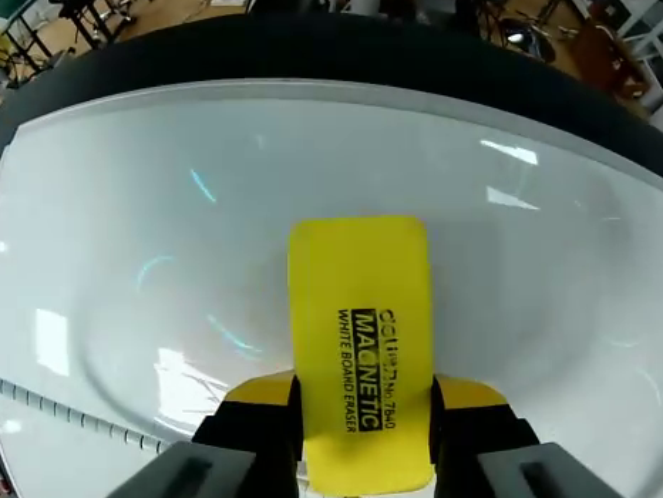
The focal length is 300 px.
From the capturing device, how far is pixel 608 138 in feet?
0.469

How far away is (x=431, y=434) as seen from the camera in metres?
0.078

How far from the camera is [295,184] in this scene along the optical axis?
0.455ft

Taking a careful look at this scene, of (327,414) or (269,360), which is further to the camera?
(269,360)

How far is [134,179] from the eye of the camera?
0.143 meters

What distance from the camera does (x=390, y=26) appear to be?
0.159 m

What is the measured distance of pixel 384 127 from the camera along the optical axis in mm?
143

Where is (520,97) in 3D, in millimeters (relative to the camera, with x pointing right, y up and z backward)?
(119, 99, -147)

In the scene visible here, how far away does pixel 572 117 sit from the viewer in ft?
0.477

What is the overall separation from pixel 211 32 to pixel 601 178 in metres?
0.295

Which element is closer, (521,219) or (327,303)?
(327,303)

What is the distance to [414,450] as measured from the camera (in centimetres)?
8.2

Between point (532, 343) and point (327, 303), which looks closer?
point (327, 303)

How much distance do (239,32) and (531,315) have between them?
252mm

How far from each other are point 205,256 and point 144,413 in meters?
0.094

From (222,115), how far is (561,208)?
0.199m

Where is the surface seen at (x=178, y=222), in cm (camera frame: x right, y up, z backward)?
(-7.8, 1.3, -13.7)
